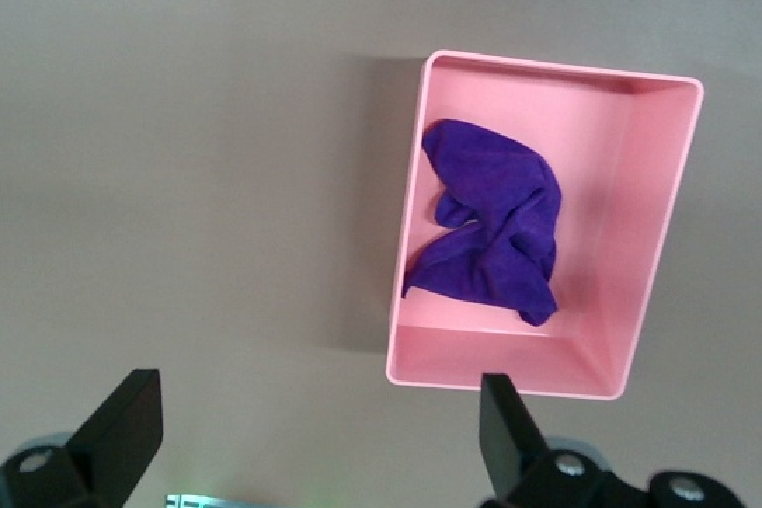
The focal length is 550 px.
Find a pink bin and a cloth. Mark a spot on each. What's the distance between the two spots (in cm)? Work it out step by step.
Pink bin: at (646, 199), depth ≈ 52.9 cm
Cloth: at (501, 221), depth ≈ 54.3 cm
Gap across the image ≈ 14.0 cm
Depth gap = 54.3 − 52.9 = 1.4 cm
Distance = √(gap across the image² + depth gap²) = √(14.0² + 1.4²) = 14.1 cm
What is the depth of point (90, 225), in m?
0.59
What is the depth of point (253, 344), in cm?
63.2
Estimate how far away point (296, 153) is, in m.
0.57
